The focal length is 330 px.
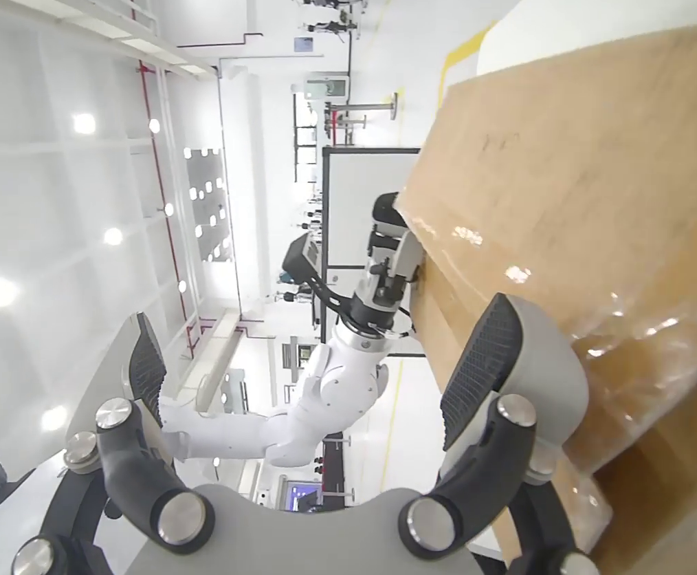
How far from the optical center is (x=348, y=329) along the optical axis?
0.43 meters

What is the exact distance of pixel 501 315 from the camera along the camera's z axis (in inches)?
4.49

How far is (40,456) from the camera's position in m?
3.72

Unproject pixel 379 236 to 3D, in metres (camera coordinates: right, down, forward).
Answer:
(0.037, -0.054, 0.414)

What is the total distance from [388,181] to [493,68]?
432 millimetres

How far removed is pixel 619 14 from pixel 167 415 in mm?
857

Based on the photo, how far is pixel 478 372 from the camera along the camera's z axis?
11.5cm

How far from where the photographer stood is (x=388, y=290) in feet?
1.28

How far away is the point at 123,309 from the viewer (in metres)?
5.14

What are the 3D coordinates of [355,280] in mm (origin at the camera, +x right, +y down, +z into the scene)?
(19, -1, 1089)

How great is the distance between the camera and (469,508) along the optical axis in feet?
0.26

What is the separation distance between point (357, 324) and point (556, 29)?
17.90 inches

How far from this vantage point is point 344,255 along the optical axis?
105.3cm

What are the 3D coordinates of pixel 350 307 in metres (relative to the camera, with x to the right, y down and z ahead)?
(0.002, 0.033, 0.429)

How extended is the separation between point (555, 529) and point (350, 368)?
0.36 meters

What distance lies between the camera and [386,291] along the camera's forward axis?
1.280 feet
